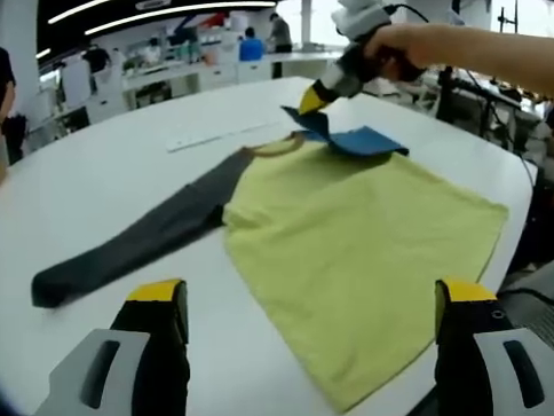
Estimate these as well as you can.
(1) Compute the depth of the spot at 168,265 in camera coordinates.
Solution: 259mm
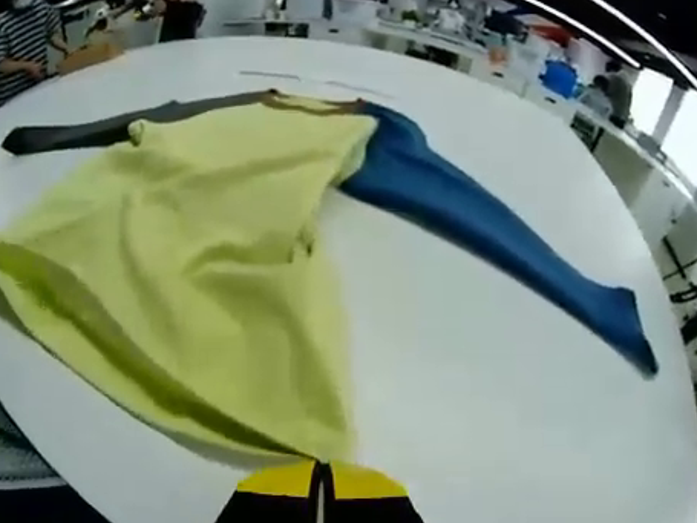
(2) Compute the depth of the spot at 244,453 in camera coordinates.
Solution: 111mm
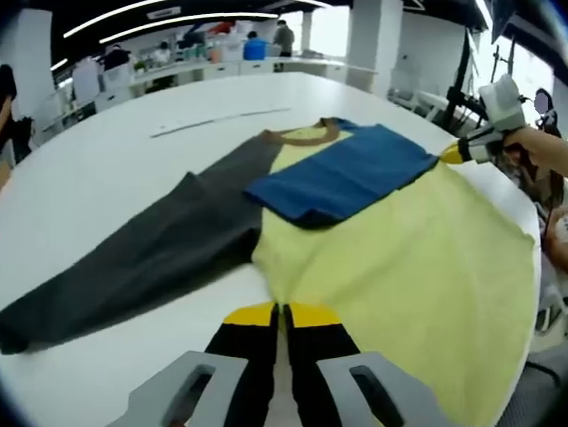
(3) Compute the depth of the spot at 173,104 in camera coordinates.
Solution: 463mm
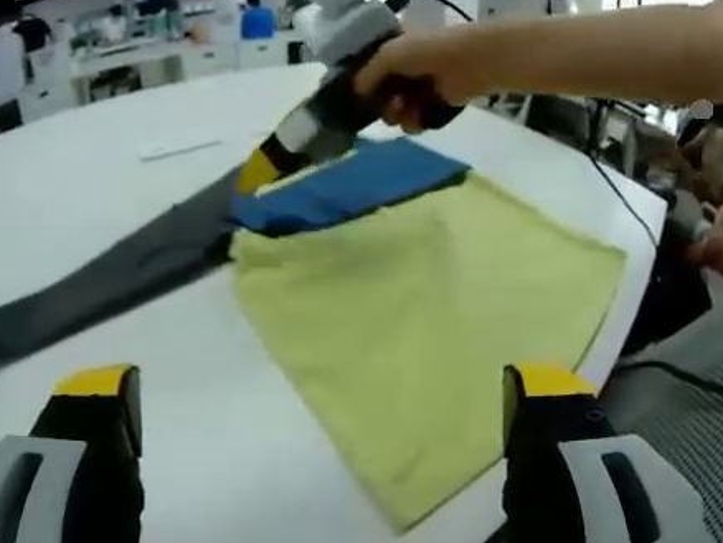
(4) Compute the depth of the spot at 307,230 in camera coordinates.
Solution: 328mm
